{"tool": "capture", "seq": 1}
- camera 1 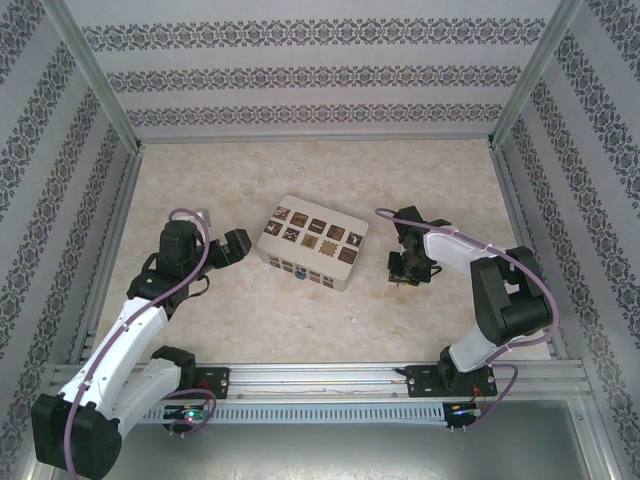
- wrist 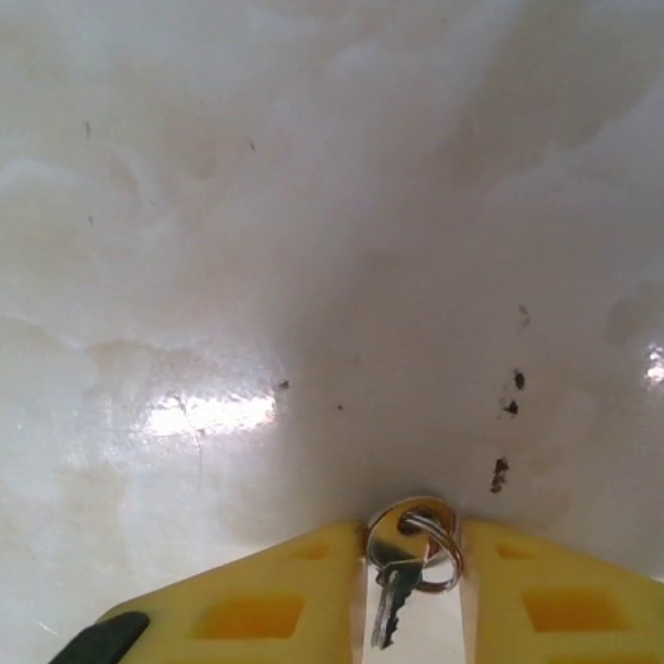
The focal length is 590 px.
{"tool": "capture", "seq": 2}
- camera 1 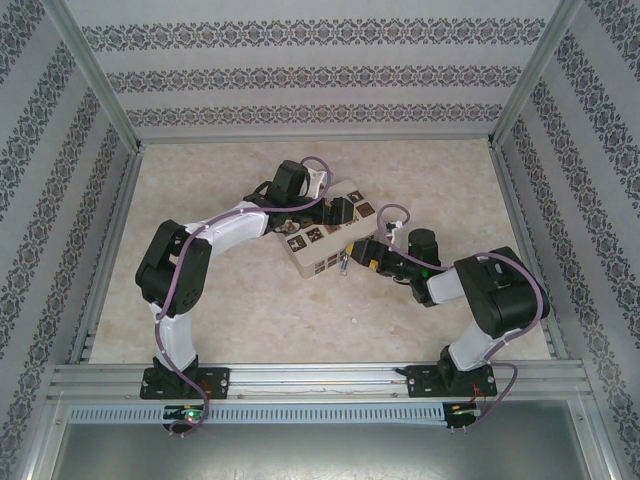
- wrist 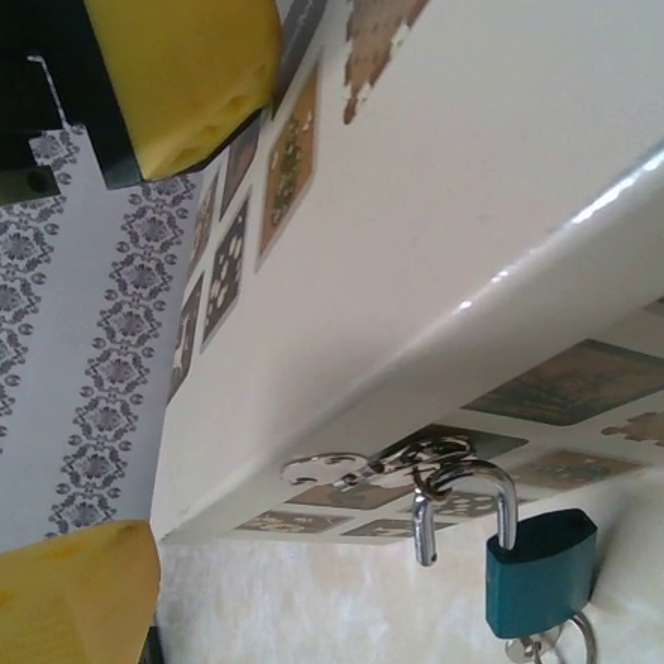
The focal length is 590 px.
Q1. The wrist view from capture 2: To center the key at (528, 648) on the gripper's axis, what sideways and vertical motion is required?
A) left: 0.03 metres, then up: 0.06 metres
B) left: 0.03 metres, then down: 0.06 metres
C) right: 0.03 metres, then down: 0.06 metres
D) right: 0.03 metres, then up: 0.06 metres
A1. C

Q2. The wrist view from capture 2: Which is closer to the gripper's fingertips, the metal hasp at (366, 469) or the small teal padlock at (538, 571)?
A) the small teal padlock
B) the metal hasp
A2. B

